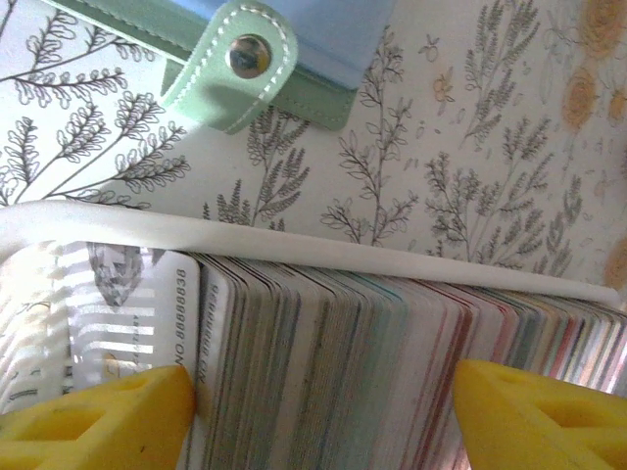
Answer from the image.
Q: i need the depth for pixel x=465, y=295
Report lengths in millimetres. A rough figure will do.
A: 130 mm.
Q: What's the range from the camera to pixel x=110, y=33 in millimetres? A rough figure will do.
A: 104 mm.
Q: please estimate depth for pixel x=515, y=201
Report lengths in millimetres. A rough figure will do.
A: 201 mm.
